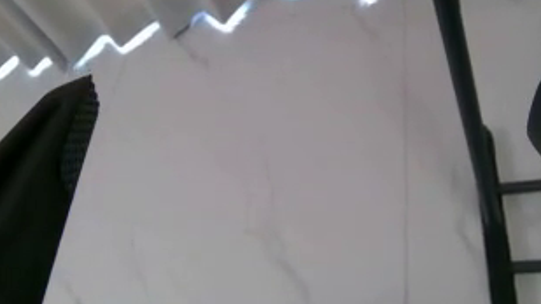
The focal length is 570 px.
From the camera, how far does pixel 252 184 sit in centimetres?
119.8

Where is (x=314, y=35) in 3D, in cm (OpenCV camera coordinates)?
(10.9, -29.0, 139.6)

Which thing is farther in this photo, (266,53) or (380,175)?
(266,53)

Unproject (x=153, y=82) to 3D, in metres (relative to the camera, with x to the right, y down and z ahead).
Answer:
(-0.315, -0.188, 1.521)

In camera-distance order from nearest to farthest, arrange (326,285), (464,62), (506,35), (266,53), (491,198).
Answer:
(464,62) → (491,198) → (326,285) → (506,35) → (266,53)

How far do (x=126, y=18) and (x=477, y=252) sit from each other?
1142mm

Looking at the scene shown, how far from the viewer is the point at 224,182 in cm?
122.9

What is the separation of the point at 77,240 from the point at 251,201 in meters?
0.409

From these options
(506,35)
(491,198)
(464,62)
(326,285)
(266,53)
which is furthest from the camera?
(266,53)

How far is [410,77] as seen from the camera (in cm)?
121.6

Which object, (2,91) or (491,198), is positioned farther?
(2,91)

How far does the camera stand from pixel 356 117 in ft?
3.946

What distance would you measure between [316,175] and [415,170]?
0.646 feet

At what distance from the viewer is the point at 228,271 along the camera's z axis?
1.094 meters

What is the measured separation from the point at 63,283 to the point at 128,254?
148mm

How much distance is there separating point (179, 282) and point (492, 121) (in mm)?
671

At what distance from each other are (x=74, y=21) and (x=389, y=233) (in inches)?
44.09

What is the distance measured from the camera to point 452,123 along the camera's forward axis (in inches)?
43.18

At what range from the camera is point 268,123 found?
4.209ft

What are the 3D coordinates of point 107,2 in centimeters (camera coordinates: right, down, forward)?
(-45.5, -42.0, 156.1)

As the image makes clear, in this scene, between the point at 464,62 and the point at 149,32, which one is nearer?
the point at 464,62

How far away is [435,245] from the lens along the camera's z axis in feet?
3.202

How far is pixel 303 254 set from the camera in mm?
1057
